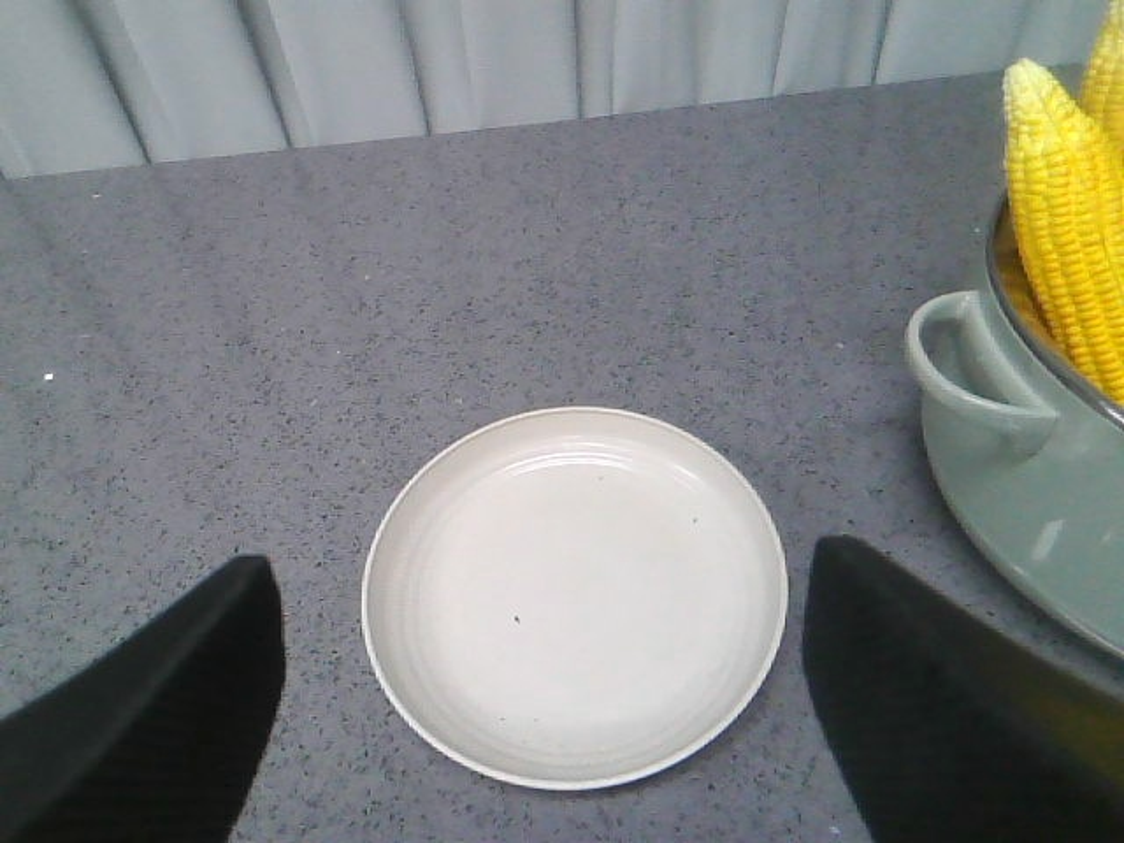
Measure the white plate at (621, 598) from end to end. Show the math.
Actual size ≈ 19.0 cm
Edge pixels: (362, 598), (785, 598)
Apparent size = 785 - 362 = 423 px
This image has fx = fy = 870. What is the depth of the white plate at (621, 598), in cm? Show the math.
Distance = focal length * actual size / apparent size = 870 * 19.0 / 423 = 39.1 cm
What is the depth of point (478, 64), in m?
0.687
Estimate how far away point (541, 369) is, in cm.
52.8
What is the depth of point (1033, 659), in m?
0.087
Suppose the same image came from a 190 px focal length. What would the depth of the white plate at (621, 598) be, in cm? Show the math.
Distance = focal length * actual size / apparent size = 190 * 19.0 / 423 = 8.5 cm
